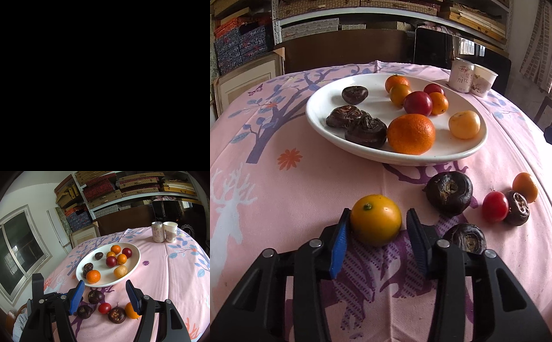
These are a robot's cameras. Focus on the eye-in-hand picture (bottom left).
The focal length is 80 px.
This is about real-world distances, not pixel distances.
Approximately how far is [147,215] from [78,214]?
1224mm

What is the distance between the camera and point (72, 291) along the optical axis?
8.9cm

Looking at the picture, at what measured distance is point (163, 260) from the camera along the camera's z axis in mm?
223

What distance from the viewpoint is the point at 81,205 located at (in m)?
1.415

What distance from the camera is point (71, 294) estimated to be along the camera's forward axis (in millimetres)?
82

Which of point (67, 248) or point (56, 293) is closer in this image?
point (56, 293)

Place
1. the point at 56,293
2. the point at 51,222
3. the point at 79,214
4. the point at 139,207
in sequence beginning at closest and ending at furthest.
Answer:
the point at 56,293 < the point at 139,207 < the point at 51,222 < the point at 79,214

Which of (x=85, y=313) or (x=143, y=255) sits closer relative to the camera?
(x=85, y=313)

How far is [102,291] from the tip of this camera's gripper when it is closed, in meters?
0.119

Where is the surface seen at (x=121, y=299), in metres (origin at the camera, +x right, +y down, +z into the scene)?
(0.041, 0.099, 0.190)

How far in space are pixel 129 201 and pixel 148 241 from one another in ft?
3.451

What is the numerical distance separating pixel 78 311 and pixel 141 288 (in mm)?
178

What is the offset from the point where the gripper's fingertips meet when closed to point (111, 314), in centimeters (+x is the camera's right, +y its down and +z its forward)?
(1.2, 7.9, 1.8)

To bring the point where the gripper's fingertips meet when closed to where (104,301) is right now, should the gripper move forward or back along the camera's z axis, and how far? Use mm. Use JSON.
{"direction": "forward", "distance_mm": 72}

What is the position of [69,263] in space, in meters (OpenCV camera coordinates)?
(-0.232, 0.021, 0.478)

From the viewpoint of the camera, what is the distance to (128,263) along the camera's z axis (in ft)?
0.910

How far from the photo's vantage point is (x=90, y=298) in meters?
0.204

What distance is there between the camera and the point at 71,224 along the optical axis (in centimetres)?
144.2

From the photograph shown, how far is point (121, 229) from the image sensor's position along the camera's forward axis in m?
1.091

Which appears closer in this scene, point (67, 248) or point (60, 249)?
point (60, 249)

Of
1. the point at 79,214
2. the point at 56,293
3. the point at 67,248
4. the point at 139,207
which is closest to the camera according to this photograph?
the point at 56,293

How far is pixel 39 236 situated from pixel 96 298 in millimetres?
1458

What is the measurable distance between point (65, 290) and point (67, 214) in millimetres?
1610

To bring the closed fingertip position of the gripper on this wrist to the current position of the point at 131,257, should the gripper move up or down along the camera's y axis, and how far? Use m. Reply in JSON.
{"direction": "up", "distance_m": 0.048}

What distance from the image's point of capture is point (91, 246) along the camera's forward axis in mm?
564

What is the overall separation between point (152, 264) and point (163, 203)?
0.941 m

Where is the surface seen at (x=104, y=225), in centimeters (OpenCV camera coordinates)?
(-1.7, -53.6, 116.3)
